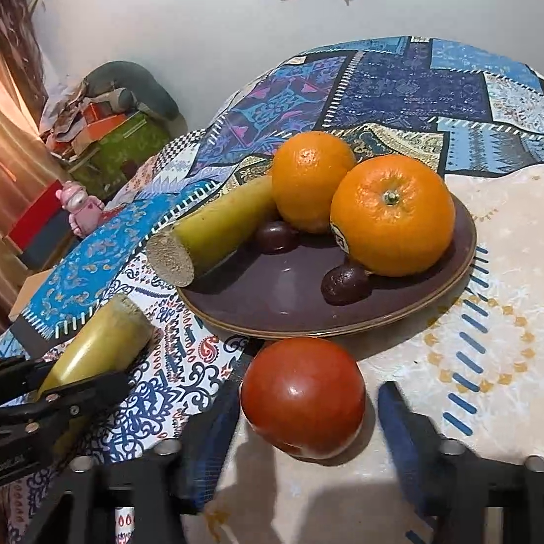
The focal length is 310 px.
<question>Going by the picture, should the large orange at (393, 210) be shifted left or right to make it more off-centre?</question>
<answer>right</answer>
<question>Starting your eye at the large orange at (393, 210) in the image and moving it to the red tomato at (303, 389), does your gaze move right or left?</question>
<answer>left</answer>
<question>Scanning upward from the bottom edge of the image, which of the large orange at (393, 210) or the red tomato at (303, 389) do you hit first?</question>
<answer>the red tomato</answer>
